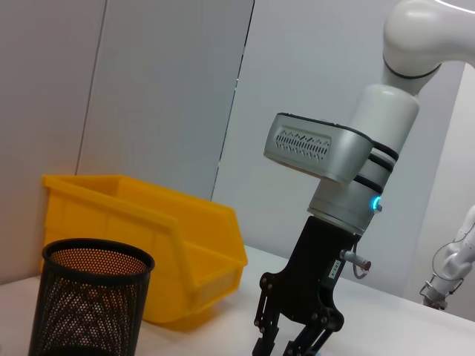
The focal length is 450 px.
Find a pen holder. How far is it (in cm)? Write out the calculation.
Location: (90, 304)
Endpoints: (38, 293), (143, 308)
Span in pixels = sqrt((143 - 38)^2 + (308 - 293)^2) = 106 px
Real span: about 7.6 cm
Depth = focal length * real span / span in pixels = 450 * 7.6 / 106 = 32.3 cm
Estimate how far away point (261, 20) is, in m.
0.894
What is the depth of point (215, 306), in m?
0.566
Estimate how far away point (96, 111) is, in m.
0.575
